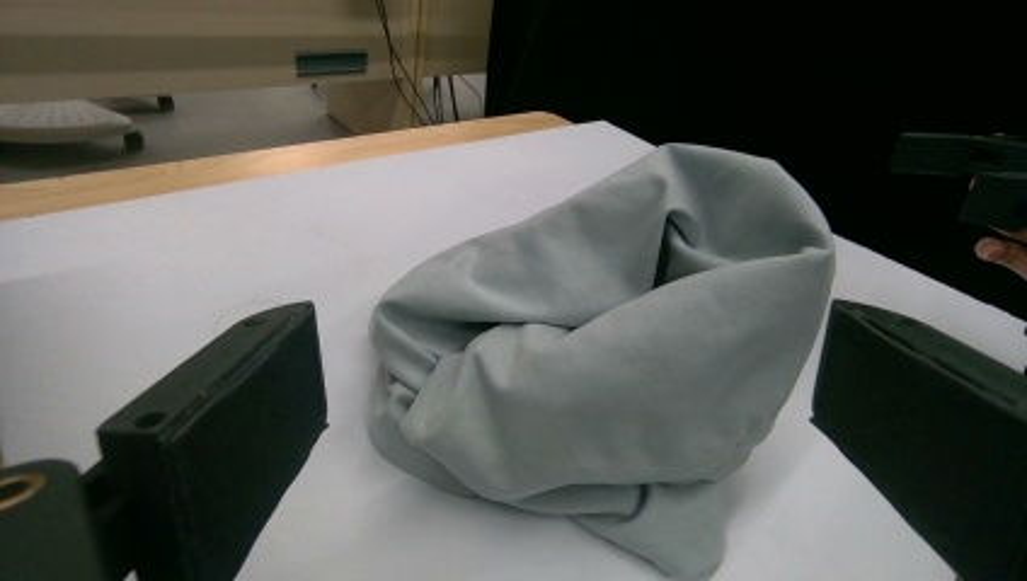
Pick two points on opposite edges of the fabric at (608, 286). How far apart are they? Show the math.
Actual size ≈ 18.1 cm
Edge pixels: (523, 509), (663, 145)
Size in the image = √((663 - 523)² + (509 - 145)²) = 390 px
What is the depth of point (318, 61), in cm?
142.3
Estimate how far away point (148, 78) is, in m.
1.227
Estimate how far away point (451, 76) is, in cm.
182.9
